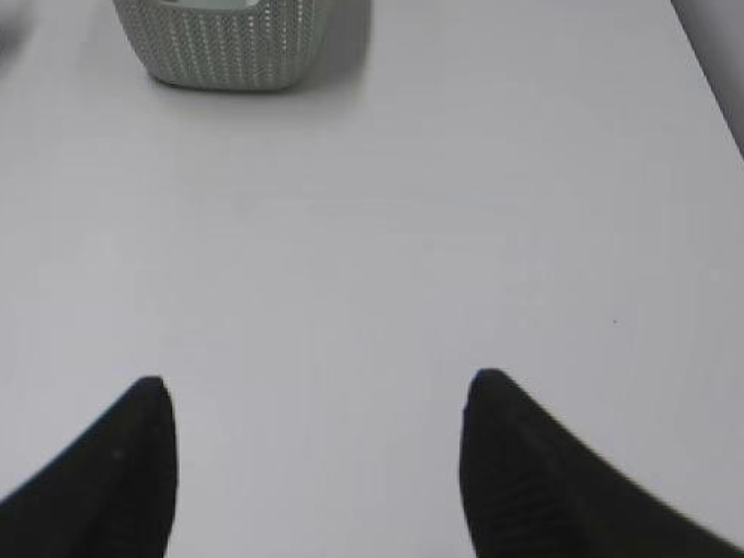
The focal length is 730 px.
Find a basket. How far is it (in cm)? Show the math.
Pixel: (214, 17)
Endpoints: (120, 18), (327, 18)
Size in the image = 327 - 120 = 207 px
Physical size: about 13.5 cm
Depth = focal length * physical size / size in the image = 730 * 13.5 / 207 = 47.6 cm
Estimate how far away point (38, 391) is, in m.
0.369
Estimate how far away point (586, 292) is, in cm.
41.0
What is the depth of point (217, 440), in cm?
35.3
